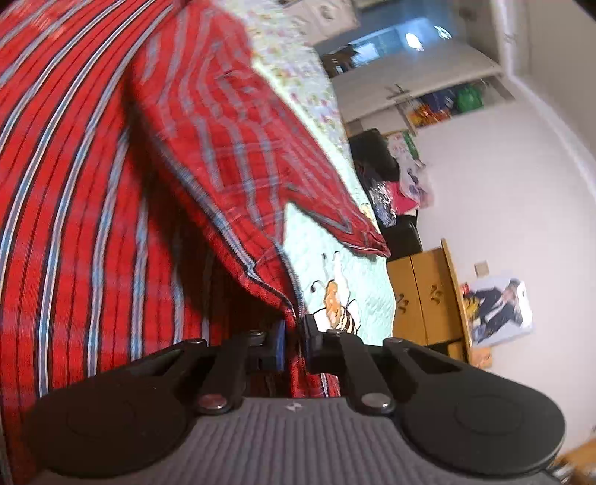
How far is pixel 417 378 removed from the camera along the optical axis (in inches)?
2.56

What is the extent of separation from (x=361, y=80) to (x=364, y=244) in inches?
93.75

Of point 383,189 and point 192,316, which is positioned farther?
point 383,189

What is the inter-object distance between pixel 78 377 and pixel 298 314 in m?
0.108

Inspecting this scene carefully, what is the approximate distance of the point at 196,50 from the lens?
0.615 feet

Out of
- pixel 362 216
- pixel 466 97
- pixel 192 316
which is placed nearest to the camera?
pixel 192 316

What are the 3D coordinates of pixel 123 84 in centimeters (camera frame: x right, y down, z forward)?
(-11.8, -11.8, 13.8)

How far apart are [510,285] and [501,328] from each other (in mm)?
256

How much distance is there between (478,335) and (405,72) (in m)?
2.147

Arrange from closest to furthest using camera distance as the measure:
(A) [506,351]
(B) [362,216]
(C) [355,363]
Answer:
(C) [355,363], (B) [362,216], (A) [506,351]

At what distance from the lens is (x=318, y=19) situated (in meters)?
1.350

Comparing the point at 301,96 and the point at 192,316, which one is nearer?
the point at 192,316

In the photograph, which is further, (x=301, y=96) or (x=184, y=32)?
(x=301, y=96)

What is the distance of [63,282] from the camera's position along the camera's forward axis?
8.9cm

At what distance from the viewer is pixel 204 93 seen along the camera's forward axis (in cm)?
20.0

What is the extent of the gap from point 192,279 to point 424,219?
177.0cm

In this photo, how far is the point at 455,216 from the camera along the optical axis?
155.4 cm

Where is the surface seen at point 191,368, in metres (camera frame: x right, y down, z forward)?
(-0.031, 0.034, 0.075)

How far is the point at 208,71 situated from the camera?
0.210 metres

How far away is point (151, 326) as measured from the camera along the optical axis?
0.405 ft

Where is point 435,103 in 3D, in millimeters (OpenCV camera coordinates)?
(1185, -1259, 1841)

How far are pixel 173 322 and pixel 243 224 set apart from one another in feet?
0.212

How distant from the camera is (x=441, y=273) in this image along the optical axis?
103.8 cm
